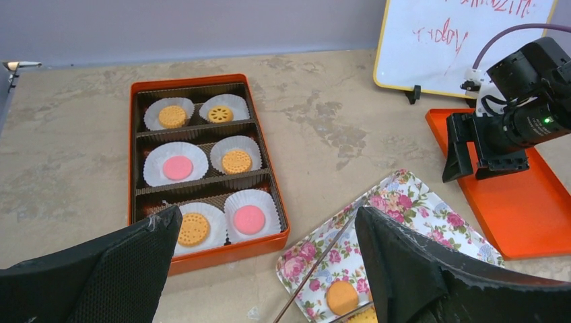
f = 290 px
[request] Suppose the picture is shown in a mirror. Does the orange cookie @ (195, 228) then appear on the right?
[reply] yes
[request] Which half of the frame is the worse place to drop a tool that must not touch the orange cookie, right or left?
[reply] left
